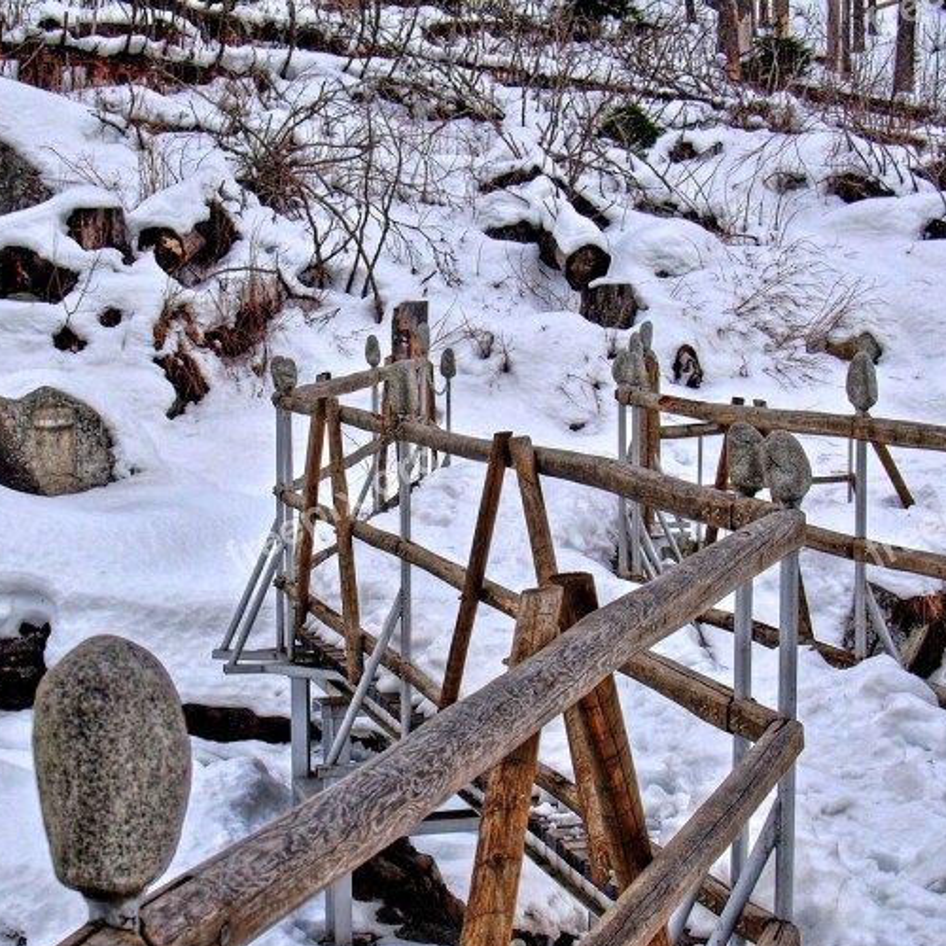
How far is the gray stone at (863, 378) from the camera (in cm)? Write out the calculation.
Opposite edges: (858, 351), (864, 413)
True size ≈ 24.8 cm
Apparent size = √((864 - 858)² + (413 - 351)²) = 62 px
Focal length ≈ 1240 px
Depth = focal length × true size / apparent size = 1240 × 24.8 / 62 = 496.0 cm
